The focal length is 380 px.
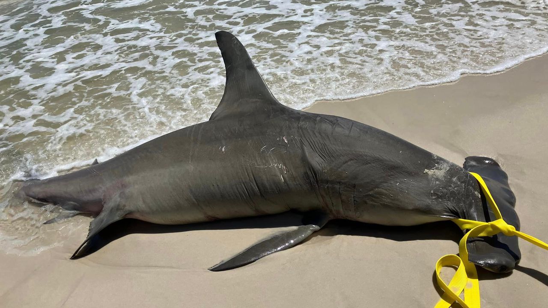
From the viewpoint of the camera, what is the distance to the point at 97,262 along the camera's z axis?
308cm

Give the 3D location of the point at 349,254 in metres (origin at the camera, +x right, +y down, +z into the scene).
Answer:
(0.56, 0.75, 2.86)

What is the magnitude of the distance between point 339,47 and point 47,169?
14.9ft

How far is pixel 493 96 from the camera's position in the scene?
184 inches

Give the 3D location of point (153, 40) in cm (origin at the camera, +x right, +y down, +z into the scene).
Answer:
(-224, -212, 718)

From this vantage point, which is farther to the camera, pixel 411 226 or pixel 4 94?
pixel 4 94

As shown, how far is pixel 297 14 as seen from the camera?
7.87 meters

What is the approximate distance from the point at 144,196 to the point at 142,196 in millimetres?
12

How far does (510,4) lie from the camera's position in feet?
24.8

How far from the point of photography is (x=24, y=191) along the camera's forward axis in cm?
374

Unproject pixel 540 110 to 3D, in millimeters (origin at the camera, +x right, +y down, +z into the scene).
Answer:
(2956, -486, 4254)

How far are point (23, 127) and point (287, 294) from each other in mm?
4245

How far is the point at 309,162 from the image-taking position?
3.06 m

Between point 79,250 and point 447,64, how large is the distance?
202 inches

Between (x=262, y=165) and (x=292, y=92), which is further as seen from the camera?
(x=292, y=92)

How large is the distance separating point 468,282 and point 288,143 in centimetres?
161

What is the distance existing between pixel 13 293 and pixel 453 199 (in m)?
3.31

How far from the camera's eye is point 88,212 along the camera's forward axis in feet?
11.7

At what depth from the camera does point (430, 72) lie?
5336 millimetres

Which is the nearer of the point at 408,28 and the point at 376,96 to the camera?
the point at 376,96

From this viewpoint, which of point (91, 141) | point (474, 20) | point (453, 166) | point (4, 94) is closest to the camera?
point (453, 166)

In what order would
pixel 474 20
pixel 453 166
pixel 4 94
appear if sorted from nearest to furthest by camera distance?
1. pixel 453 166
2. pixel 4 94
3. pixel 474 20

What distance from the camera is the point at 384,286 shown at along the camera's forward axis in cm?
256
